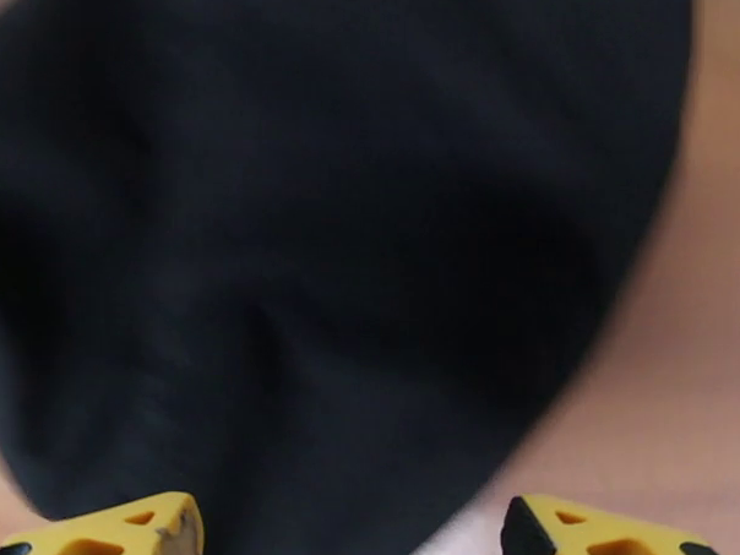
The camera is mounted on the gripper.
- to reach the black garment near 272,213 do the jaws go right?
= No
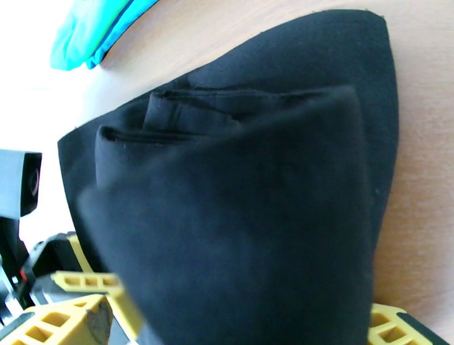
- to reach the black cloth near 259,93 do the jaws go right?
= Yes
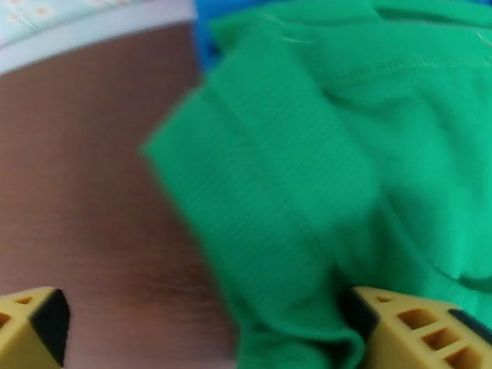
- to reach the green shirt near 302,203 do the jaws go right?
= Yes
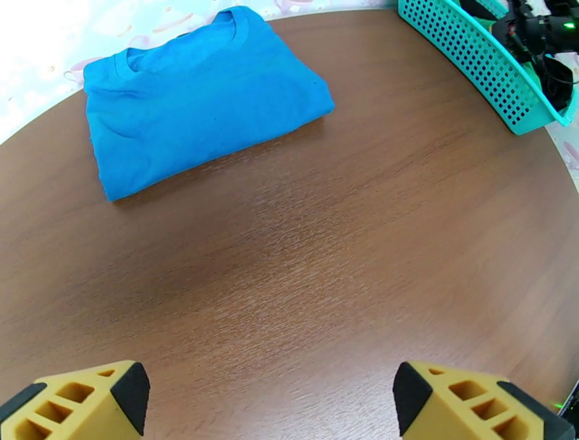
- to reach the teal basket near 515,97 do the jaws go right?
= Yes
